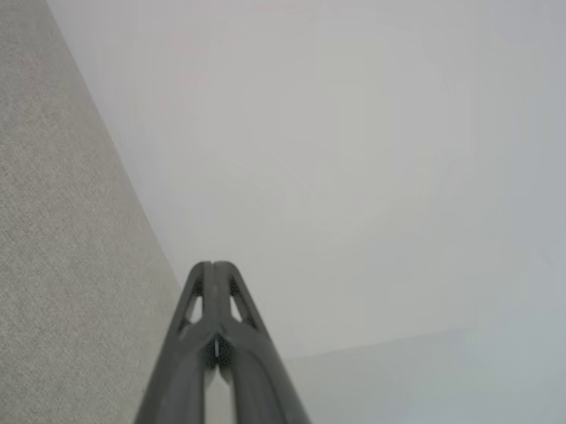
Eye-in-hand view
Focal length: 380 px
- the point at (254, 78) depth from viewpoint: 561 millimeters
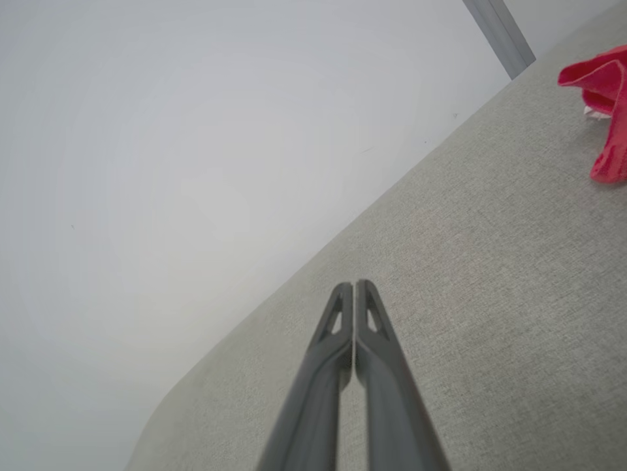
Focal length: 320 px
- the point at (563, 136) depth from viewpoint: 228 millimeters
